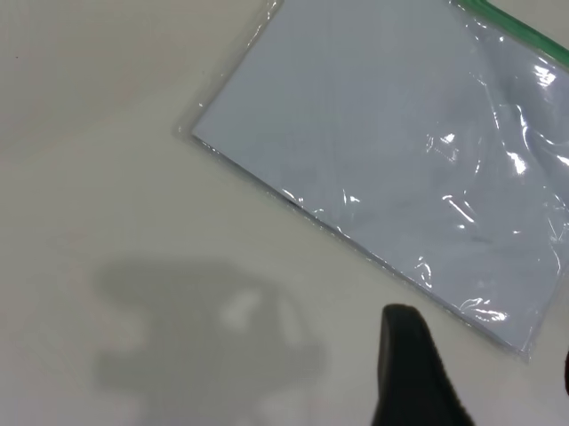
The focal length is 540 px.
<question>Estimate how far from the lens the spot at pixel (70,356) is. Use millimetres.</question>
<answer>377 millimetres</answer>
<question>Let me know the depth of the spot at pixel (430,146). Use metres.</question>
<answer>0.434 metres</answer>
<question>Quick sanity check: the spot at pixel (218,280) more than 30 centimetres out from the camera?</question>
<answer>yes</answer>
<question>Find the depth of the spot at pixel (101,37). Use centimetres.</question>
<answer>41.2 centimetres</answer>
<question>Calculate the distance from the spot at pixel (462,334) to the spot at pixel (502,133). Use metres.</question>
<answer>0.165 metres</answer>
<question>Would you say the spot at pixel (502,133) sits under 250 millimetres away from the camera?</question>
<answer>no</answer>
